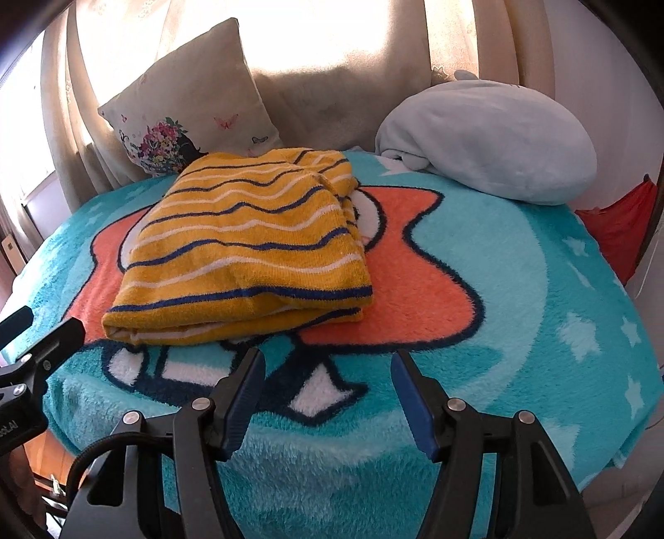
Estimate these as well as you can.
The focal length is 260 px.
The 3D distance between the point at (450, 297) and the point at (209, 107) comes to 439 millimetres.
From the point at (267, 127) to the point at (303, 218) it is 338 millimetres.
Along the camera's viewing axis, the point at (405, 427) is 114 millimetres out.
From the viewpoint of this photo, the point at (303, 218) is 174 millimetres away.
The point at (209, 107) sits 312 millimetres from the camera.
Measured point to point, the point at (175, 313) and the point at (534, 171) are 388 millimetres apart.
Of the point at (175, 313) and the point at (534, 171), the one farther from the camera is the point at (534, 171).
